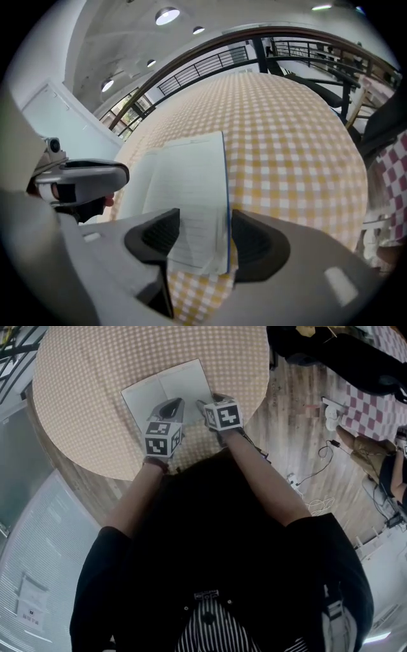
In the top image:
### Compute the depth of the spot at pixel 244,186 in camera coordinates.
Approx. 11.9 centimetres

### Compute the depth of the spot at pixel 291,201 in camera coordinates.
Approx. 8.4 centimetres

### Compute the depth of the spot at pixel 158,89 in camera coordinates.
Approx. 588.5 centimetres

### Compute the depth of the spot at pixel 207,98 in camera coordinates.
Approx. 30.9 centimetres

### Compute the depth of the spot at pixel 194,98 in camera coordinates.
Approx. 37.1 centimetres

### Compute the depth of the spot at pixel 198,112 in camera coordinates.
Approx. 27.7 centimetres

